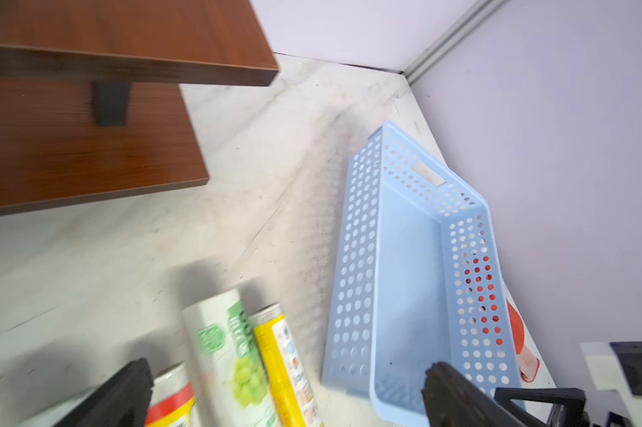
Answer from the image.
Q1. Can you tell me the distance from the gripper's fingers to the basket at (x=418, y=311)?
A1. 14.7 inches

